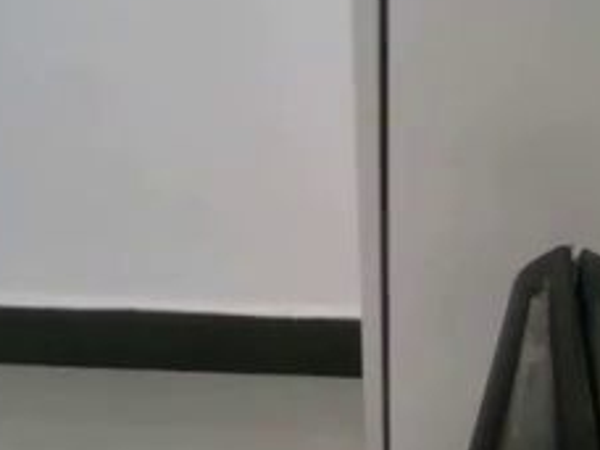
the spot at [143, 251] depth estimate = 73.7 cm
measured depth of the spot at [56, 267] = 76.0 cm
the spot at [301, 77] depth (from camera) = 62.2 cm
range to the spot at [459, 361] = 38.7 cm
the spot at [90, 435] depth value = 75.5 cm
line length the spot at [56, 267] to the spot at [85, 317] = 5.0 cm
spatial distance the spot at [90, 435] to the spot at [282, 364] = 16.5 cm
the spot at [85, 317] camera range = 78.0 cm
